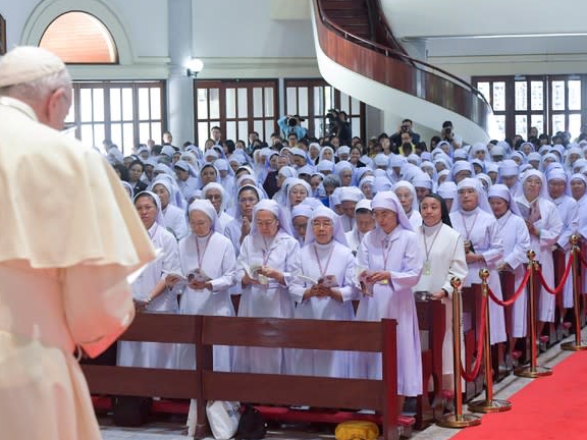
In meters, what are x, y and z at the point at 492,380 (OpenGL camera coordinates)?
(1.69, -1.37, -10.90)

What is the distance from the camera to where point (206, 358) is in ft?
30.6

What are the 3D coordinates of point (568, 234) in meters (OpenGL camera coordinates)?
(2.91, -0.16, -13.61)

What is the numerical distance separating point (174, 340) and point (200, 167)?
10.5 meters

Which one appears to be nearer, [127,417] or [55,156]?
[55,156]

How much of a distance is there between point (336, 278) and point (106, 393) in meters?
1.96

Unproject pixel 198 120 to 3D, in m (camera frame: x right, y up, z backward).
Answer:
(-2.06, 2.15, -27.61)

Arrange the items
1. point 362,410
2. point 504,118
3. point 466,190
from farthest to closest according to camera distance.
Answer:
point 504,118, point 466,190, point 362,410

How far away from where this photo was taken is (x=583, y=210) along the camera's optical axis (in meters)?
14.1

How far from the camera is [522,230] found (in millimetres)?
11814

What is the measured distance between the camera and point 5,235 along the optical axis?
374 cm

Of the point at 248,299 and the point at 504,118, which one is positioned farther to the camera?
the point at 504,118

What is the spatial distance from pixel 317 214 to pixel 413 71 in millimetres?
15194

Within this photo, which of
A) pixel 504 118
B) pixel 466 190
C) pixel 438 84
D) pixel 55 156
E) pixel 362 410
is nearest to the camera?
pixel 55 156

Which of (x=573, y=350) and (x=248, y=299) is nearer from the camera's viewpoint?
(x=248, y=299)

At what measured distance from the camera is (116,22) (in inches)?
1015

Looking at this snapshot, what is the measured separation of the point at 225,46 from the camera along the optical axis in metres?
27.4

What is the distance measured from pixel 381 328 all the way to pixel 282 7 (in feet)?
65.8

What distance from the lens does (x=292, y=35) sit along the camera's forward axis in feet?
92.8

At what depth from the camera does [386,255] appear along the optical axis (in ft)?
31.5

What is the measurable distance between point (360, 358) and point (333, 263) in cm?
75

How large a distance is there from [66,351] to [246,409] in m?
5.52

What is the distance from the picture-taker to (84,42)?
2588cm
